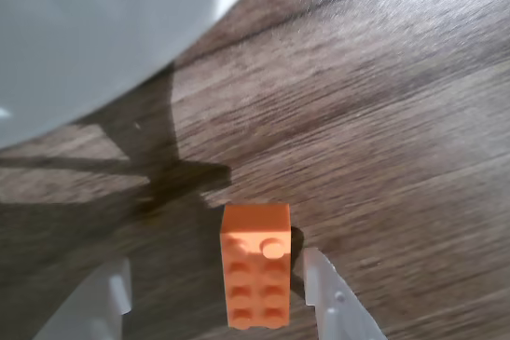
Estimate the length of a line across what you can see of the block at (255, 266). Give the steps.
True span ≈ 1.9 cm
Opposite edges: (223, 266), (289, 266)
Span in the image = 289 - 223 = 66 px
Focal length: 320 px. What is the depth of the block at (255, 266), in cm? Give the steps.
Distance from the camera = focal length × true span / span in the image = 320 × 1.9 / 66 = 9.2 cm
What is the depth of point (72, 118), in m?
0.06
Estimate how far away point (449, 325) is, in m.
0.12
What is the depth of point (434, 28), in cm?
7.7
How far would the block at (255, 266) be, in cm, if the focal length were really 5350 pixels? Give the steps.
Distance from the camera = focal length × true span / span in the image = 5350 × 1.9 / 66 = 154.0 cm
